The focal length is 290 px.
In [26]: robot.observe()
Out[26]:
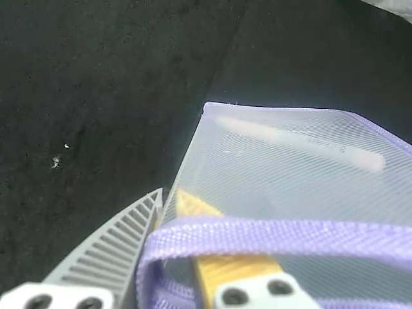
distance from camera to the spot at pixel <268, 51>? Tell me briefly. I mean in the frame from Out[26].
The depth of the spot at pixel <268, 51> is 244 millimetres.
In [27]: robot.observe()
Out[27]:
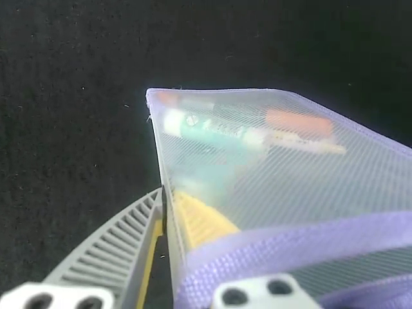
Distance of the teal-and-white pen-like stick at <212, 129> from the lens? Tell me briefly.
The z-distance from the camera to the teal-and-white pen-like stick at <212, 129> is 218 millimetres.
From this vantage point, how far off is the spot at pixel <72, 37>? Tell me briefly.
The camera is separated from the spot at pixel <72, 37> by 249 millimetres.
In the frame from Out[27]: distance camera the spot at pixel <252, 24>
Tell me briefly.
Relative to the camera, the spot at pixel <252, 24> sits at a depth of 260 millimetres.
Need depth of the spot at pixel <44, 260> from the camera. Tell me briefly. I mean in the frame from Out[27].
The spot at pixel <44, 260> is at a depth of 259 millimetres.
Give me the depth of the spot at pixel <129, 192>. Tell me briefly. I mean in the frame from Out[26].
Along the camera's viewing axis, the spot at pixel <129, 192> is 242 millimetres out.
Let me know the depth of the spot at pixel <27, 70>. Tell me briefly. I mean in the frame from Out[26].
Measured from the camera, the spot at pixel <27, 70> is 235 millimetres away.
